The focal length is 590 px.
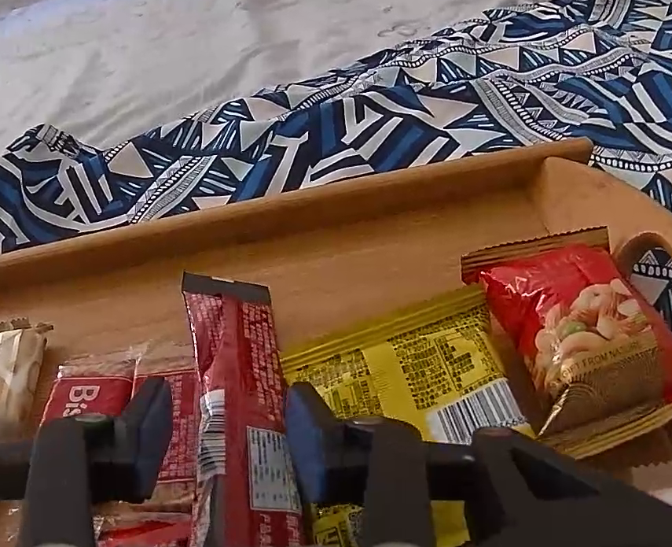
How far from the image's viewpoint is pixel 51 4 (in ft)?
3.42

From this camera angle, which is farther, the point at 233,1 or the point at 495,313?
the point at 233,1

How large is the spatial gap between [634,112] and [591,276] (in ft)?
0.64

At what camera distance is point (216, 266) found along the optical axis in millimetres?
257

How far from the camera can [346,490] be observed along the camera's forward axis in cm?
9.1

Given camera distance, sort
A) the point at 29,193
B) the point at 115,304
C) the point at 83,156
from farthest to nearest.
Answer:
1. the point at 83,156
2. the point at 29,193
3. the point at 115,304

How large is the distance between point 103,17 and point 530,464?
0.89 m

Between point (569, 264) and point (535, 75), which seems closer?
point (569, 264)

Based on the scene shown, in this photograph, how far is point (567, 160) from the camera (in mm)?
252

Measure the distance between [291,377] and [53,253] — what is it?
0.15 meters

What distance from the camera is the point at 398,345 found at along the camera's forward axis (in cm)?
18.9

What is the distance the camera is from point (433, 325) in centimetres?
19.9

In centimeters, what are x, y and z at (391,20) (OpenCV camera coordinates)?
(5.8, -23.2, 50.8)

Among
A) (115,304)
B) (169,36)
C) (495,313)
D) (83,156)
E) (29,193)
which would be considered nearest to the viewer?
(495,313)

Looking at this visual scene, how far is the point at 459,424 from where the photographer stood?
15.9cm

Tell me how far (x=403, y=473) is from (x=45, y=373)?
0.19 m

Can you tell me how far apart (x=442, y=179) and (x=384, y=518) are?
0.697 ft

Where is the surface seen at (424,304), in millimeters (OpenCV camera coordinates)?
(31, 10, 199)

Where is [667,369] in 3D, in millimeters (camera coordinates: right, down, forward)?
(97, 28, 149)

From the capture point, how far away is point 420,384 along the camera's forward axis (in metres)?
0.18

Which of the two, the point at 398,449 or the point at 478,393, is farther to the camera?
the point at 478,393

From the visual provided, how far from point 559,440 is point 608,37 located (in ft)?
1.23

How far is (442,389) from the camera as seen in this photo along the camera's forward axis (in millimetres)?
172
